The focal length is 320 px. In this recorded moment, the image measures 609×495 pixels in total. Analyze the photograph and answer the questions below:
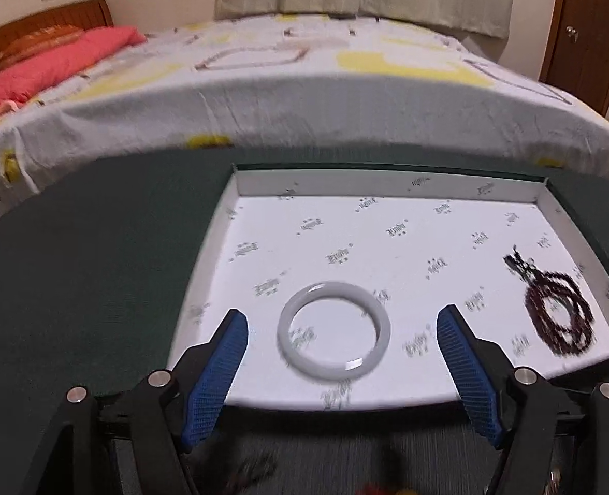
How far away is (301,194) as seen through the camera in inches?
11.69

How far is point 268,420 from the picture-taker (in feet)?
0.515

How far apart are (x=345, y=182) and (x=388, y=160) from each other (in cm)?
13.0

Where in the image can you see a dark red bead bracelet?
(559, 308)

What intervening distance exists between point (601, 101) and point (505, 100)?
233.0 centimetres

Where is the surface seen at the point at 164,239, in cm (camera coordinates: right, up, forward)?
(-13.0, 0.6, 27.4)

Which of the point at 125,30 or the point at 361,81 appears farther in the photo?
the point at 125,30

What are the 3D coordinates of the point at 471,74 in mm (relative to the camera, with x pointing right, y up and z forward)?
(288, 307, 443)

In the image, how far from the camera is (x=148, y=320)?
0.684 ft

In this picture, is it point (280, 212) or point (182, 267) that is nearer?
point (182, 267)

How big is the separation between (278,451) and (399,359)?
9.0 centimetres

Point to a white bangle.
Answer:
[332, 335]

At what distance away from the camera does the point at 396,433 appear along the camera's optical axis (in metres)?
0.147

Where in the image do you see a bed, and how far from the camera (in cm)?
[287, 93], 41.2 cm

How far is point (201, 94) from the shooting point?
422 mm

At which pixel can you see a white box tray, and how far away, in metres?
[536, 191], 0.274 metres

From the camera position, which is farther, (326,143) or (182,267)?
(326,143)

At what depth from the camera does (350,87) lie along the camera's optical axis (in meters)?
0.400

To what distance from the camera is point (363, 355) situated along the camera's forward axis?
0.181m

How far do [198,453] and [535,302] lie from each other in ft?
0.809

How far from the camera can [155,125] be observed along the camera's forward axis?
44.2 cm
